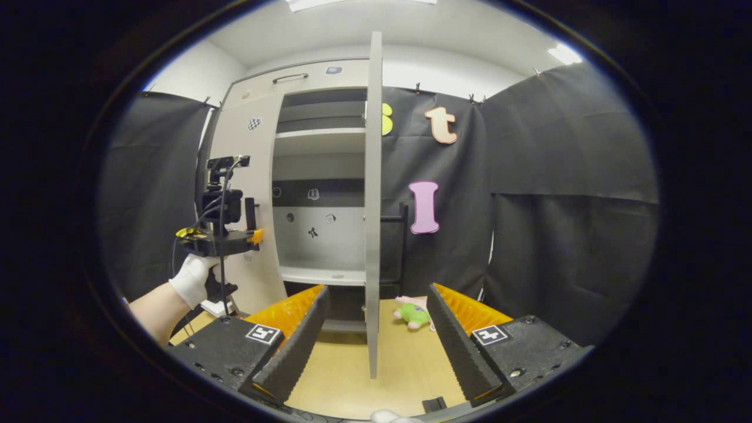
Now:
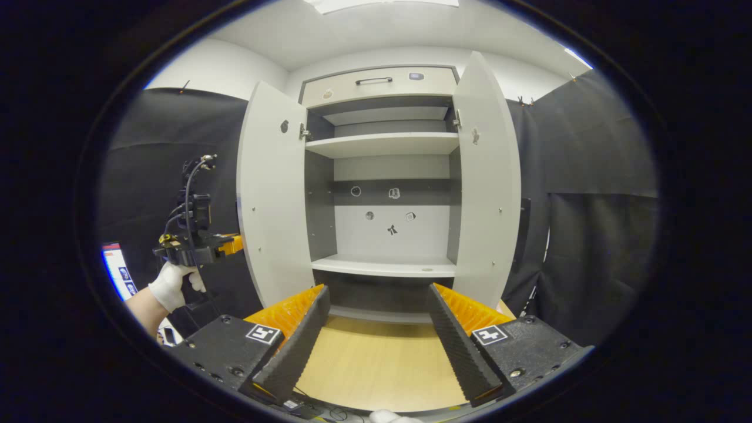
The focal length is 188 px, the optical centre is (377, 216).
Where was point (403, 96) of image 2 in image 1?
[319, 91]
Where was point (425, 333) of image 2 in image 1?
[353, 340]
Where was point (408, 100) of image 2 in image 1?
[321, 96]
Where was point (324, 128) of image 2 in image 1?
hidden
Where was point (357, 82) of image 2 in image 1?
[274, 80]
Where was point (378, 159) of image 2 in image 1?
[298, 159]
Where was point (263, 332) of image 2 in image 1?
on the gripper
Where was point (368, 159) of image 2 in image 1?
[289, 159]
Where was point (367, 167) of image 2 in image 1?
[287, 167]
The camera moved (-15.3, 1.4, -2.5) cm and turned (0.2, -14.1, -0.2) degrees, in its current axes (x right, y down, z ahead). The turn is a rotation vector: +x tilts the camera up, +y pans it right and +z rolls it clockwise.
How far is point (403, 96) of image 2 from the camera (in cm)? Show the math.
In image 1: (319, 91)
Lens distortion: too large to triangulate
Depth by eye: about 46.6 cm
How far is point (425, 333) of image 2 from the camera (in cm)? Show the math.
In image 1: (353, 340)
Lens distortion: too large to triangulate
Depth by eye: about 63.6 cm
